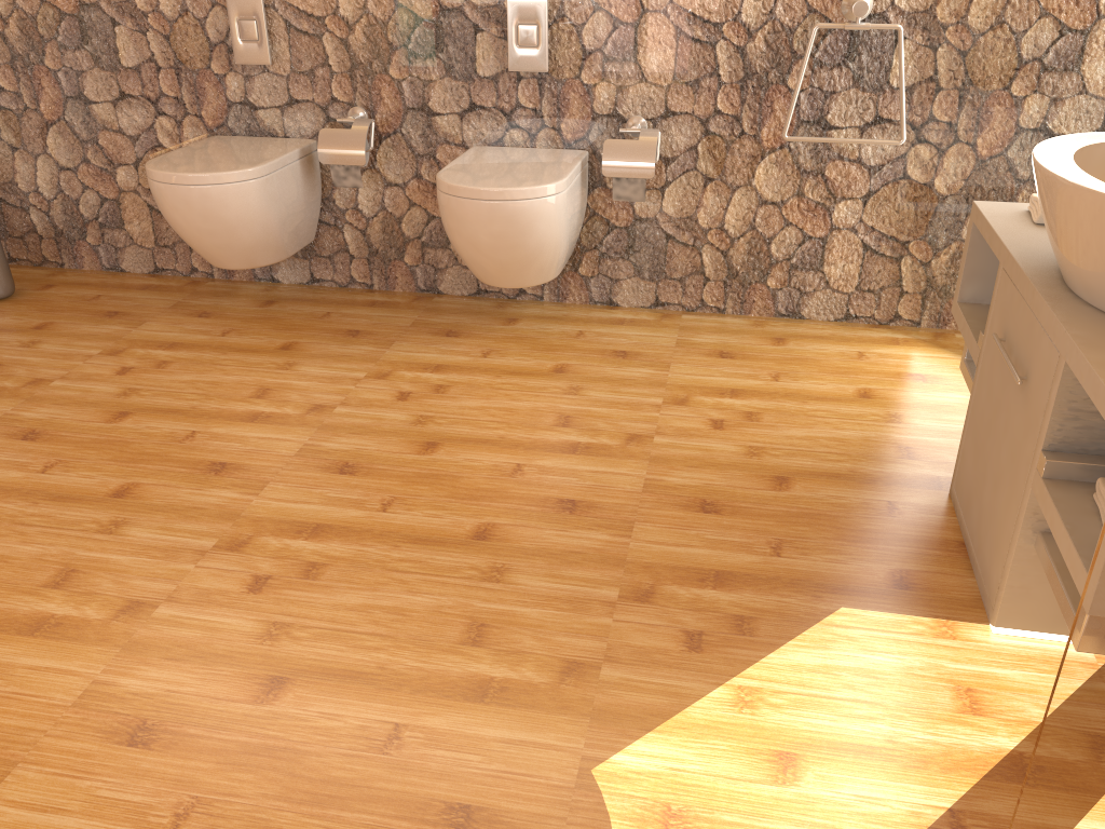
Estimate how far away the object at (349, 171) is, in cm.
297.2
